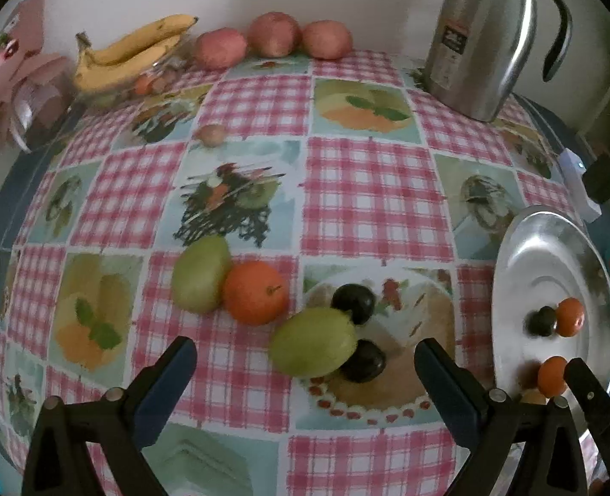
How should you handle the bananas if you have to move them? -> I should grip them gently and avoid squeezing, since they bruise easily.
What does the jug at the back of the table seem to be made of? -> Shiny metal, likely stainless steel
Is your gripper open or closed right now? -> My gripper is open, with its two fingers spread well apart.
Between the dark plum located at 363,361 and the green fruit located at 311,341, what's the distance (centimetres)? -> 3.8 centimetres.
